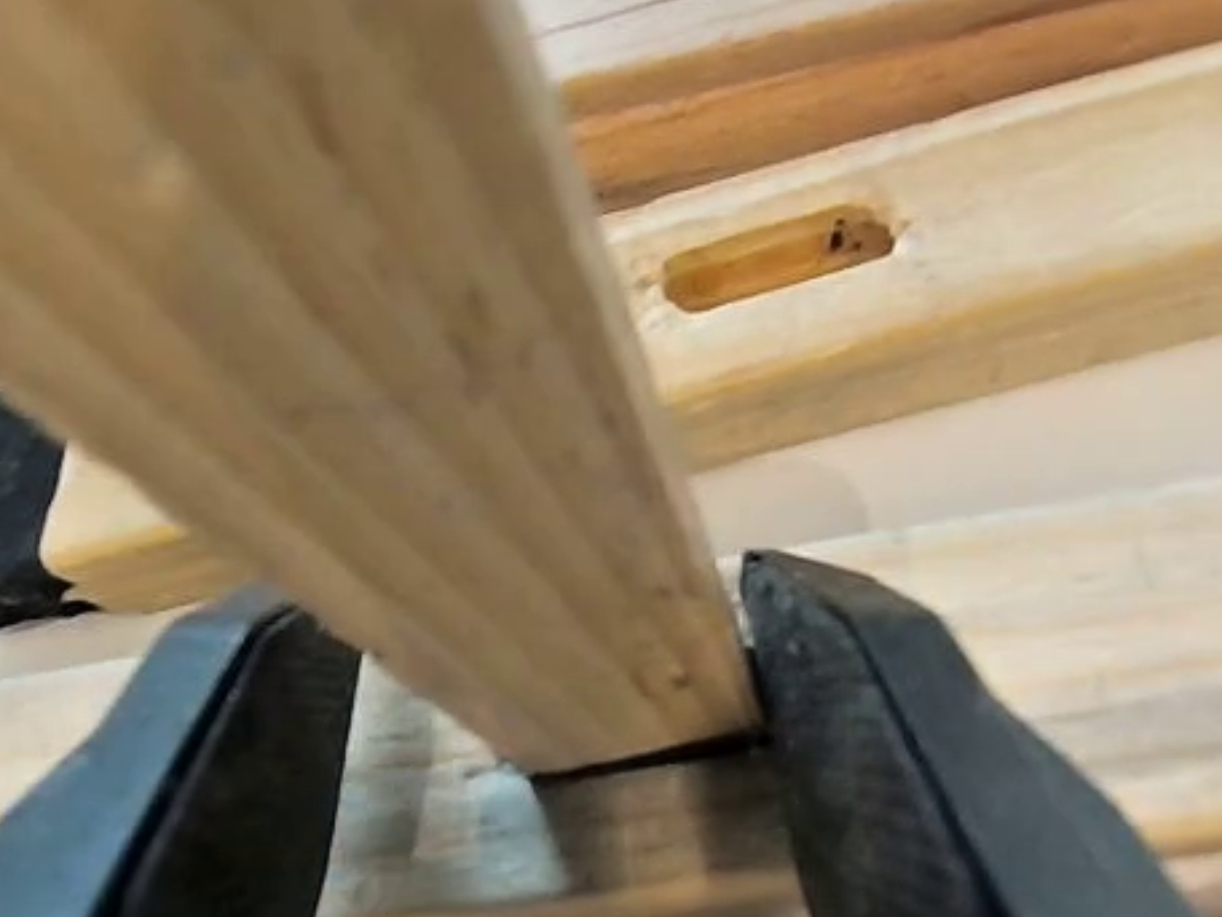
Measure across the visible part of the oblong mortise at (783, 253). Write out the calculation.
True span ≈ 3.5 cm
Opposite edges: (663, 288), (885, 225)
Span in the image = √((885 − 663)² + (288 − 225)²) = 231 px
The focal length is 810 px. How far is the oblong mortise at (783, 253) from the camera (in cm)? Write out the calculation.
Distance = focal length × true span ÷ span in the image = 810 × 3.5 ÷ 231 = 12.3 cm
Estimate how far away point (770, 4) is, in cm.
13.4
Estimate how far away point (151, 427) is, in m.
0.050
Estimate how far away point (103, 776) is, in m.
0.059
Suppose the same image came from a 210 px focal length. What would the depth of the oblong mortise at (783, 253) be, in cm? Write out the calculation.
Distance = focal length × true span ÷ span in the image = 210 × 3.5 ÷ 231 = 3.2 cm
